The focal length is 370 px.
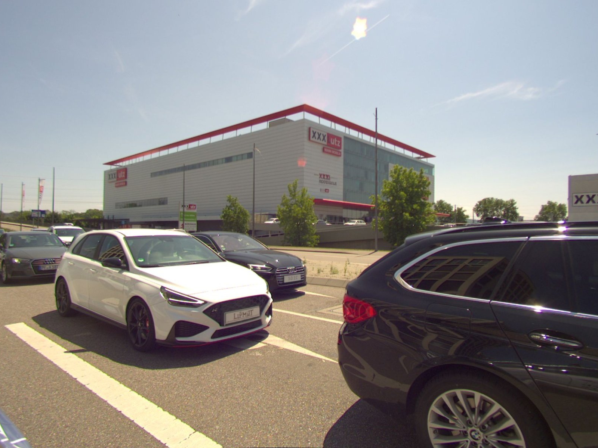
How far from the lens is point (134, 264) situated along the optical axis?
475cm

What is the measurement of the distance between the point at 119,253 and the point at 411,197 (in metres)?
32.6

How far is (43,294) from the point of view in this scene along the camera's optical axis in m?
8.21

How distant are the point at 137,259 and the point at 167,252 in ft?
4.26

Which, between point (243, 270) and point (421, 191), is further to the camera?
point (421, 191)

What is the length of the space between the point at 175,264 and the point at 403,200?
30.7m

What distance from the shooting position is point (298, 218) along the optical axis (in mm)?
42026

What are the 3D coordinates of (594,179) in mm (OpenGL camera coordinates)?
(23106, 3420, -30209)

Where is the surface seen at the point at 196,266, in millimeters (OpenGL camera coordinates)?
(-1391, -553, -5001)

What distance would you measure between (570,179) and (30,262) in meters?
36.6

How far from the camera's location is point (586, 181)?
30530 mm

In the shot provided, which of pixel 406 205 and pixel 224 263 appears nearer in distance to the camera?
pixel 224 263

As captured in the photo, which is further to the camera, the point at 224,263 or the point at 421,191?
the point at 421,191

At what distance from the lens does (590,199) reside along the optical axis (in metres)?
30.3

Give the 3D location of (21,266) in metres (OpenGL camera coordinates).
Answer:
(-7.24, -1.07, -9.44)

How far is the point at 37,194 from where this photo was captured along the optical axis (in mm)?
72023

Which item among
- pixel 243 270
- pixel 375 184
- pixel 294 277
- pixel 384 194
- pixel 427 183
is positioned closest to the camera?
pixel 243 270

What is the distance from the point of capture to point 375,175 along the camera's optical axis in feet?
101

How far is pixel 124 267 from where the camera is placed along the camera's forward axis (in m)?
4.68

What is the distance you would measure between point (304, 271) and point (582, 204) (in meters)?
32.0

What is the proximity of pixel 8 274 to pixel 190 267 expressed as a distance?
7.79 metres

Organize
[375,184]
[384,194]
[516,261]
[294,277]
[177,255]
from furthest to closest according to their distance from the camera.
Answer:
[384,194], [375,184], [294,277], [177,255], [516,261]

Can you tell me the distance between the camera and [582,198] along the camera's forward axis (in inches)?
1207
